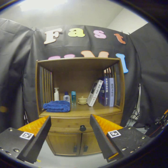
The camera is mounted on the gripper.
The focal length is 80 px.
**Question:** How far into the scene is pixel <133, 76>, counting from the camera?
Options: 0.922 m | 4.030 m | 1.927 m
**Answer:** 0.922 m

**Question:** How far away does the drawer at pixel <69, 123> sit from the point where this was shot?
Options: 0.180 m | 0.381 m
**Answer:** 0.381 m

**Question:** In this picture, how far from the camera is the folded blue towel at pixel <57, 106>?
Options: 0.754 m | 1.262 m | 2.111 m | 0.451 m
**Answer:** 0.451 m

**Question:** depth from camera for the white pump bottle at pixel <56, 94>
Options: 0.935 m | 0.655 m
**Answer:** 0.655 m

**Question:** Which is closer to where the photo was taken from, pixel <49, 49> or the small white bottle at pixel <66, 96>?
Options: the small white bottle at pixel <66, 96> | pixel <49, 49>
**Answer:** the small white bottle at pixel <66, 96>

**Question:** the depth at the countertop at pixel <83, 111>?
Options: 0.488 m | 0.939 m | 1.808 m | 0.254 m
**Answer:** 0.488 m

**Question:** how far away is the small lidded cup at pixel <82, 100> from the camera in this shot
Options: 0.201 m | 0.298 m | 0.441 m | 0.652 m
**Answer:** 0.652 m

